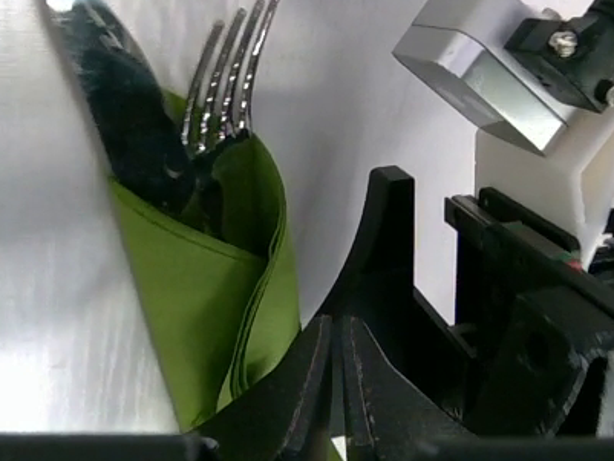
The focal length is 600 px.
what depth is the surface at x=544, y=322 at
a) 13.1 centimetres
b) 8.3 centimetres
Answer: a)
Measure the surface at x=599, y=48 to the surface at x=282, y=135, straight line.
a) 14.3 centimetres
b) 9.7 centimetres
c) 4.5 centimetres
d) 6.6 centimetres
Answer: b)
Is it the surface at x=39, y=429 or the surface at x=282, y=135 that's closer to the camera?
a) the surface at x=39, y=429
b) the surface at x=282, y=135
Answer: a)
